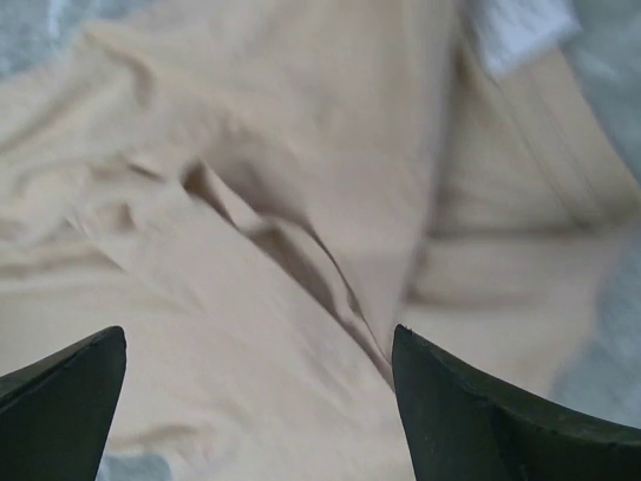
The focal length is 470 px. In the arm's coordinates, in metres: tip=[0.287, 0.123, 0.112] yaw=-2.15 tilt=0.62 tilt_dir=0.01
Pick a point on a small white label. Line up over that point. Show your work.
Small white label: at (516, 30)
Going straight down, the gripper lands at: (337, 250)
Offset right in the image ≈ 0.067 m
Offset up in the image ≈ 0.097 m
Image right, in the arm's axes = (cos(yaw), sin(yaw)) = (cos(-2.15), sin(-2.15)) = (-0.547, -0.837)
Image up, in the arm's axes = (-sin(yaw), cos(yaw)) = (0.837, -0.547)
Move = offset right * image right + offset up * image up = 0.067 * (-0.547, -0.837) + 0.097 * (0.837, -0.547) = (0.045, -0.109) m
Target = tip + move = (0.287, 0.123) + (0.045, -0.109) = (0.332, 0.014) m
Length of the move = sqrt(0.045^2 + (-0.109)^2) = 0.118 m
Lined up already (within 0.02 m)? 0.118 >= 0.02, so no
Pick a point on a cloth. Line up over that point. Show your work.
Cloth: at (254, 183)
Going straight down, the gripper lands at: (337, 250)
Offset right in the image ≈ -0.045 m
Offset up in the image ≈ 0.032 m
Image right, in the arm's axes = (cos(yaw), sin(yaw)) = (cos(-2.15), sin(-2.15)) = (-0.547, -0.837)
Image up, in the arm's axes = (-sin(yaw), cos(yaw)) = (0.837, -0.547)
Move = offset right * image right + offset up * image up = -0.045 * (-0.547, -0.837) + 0.032 * (0.837, -0.547) = (0.051, 0.020) m
Target = tip + move = (0.287, 0.123) + (0.051, 0.020) = (0.338, 0.143) m
Length of the move = sqrt(0.051^2 + 0.020^2) = 0.055 m
Lined up already (within 0.02 m)? 0.055 >= 0.02, so no
